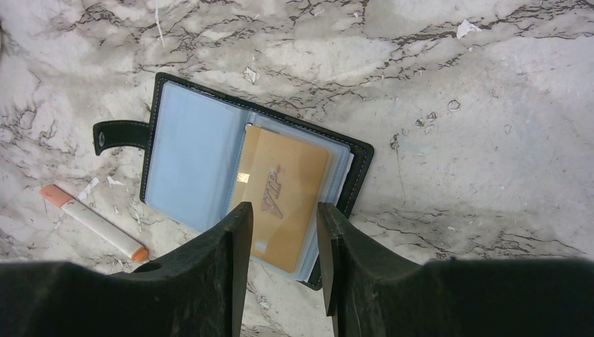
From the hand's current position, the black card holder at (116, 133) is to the left.
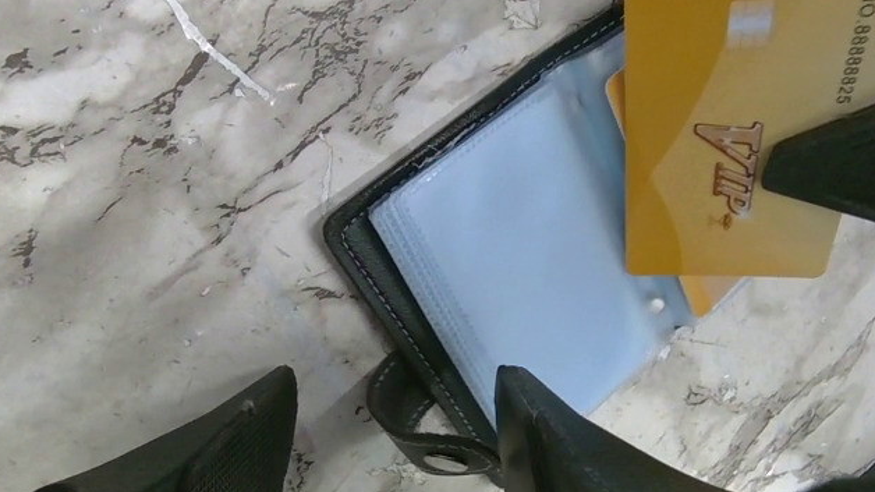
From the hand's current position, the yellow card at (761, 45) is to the right.
